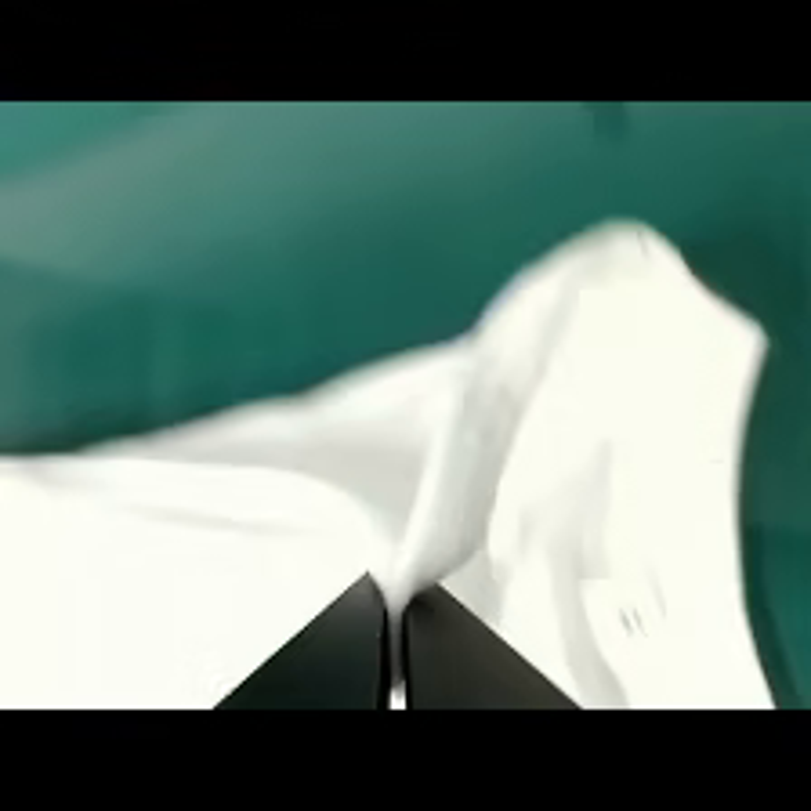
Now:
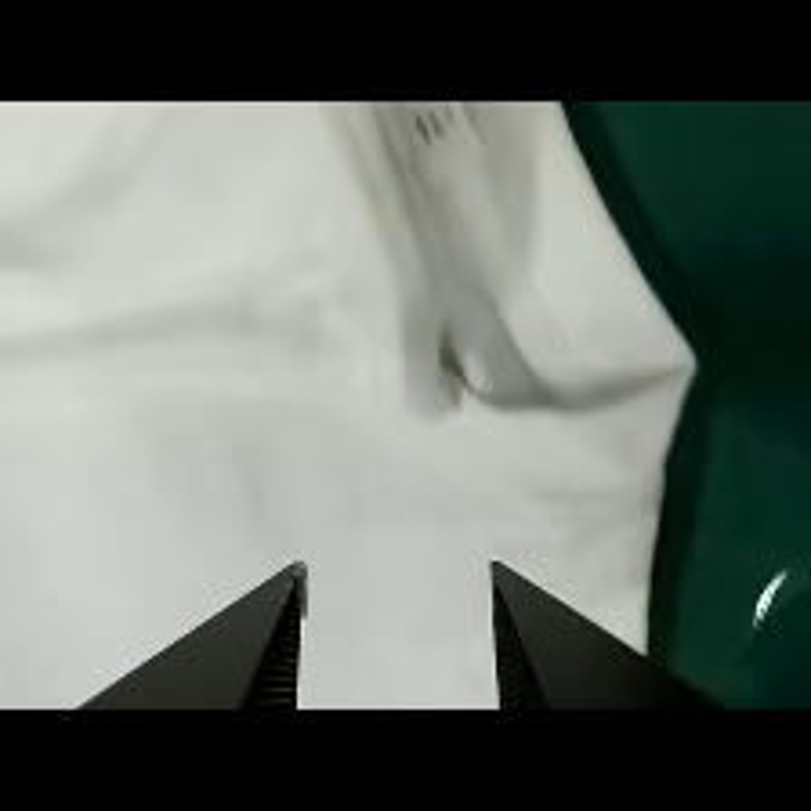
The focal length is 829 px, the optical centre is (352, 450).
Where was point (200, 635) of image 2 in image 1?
on the gripper
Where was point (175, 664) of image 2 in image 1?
on the gripper
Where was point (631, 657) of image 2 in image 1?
on the gripper
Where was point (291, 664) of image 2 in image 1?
on the gripper
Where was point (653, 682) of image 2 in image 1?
on the gripper
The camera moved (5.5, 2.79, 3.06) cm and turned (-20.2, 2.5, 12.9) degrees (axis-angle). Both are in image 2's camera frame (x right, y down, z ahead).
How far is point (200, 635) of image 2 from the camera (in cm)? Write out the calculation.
Match in image 1: it moves with the camera, so can't triangulate
Depth by eye ≈ 15.5 cm
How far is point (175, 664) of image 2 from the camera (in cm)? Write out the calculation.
Match in image 1: it moves with the camera, so can't triangulate
Depth by eye ≈ 14.2 cm
